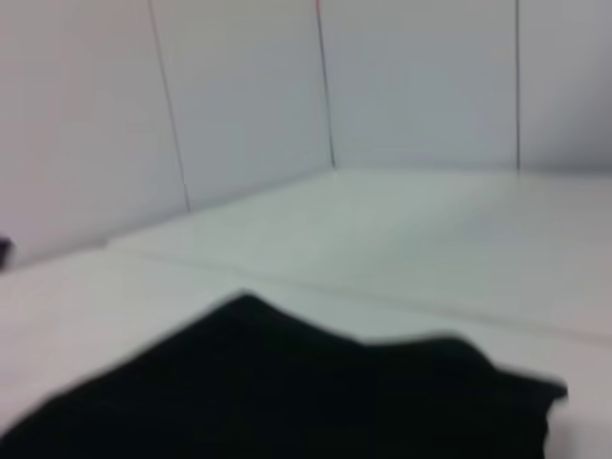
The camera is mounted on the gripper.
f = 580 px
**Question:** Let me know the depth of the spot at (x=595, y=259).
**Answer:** 56.5 cm.

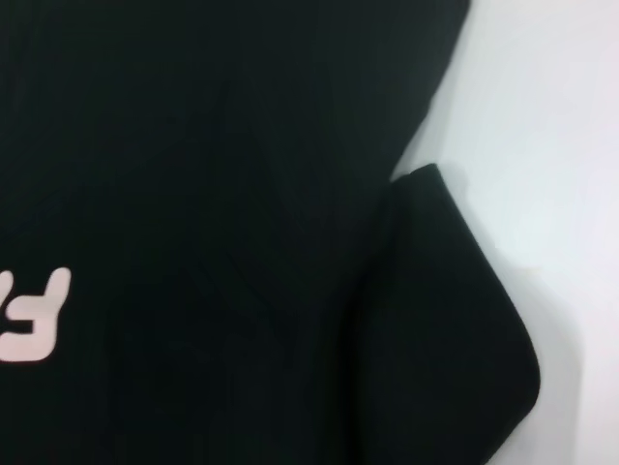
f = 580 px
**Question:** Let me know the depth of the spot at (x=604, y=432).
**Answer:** 19.7 cm.

